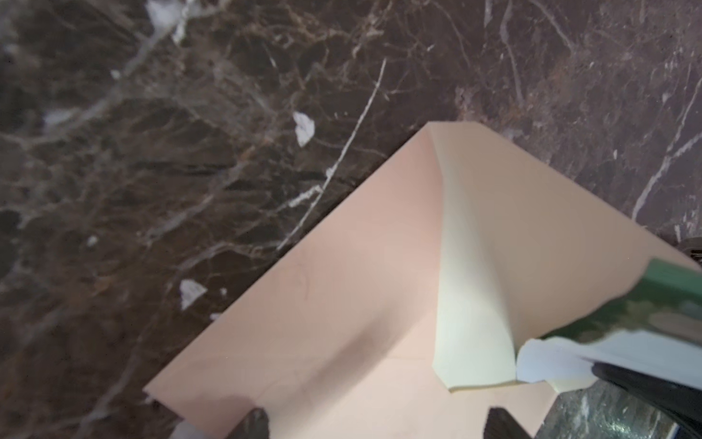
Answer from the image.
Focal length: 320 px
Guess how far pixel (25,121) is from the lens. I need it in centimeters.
7.3
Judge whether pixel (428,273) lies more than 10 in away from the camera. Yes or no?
No
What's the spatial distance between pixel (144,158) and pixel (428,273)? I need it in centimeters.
9.3
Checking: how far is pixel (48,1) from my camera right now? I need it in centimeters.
7.4
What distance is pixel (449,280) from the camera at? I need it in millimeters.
124
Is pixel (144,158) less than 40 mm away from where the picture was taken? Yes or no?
No
